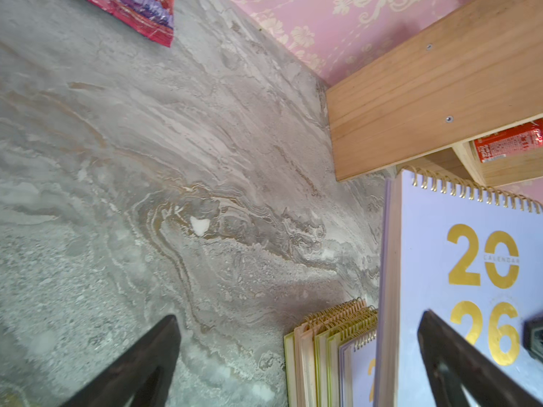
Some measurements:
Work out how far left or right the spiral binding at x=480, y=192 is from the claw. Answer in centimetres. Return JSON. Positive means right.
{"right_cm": 12.2}
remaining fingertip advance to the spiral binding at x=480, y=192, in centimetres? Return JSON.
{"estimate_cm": 8.3}
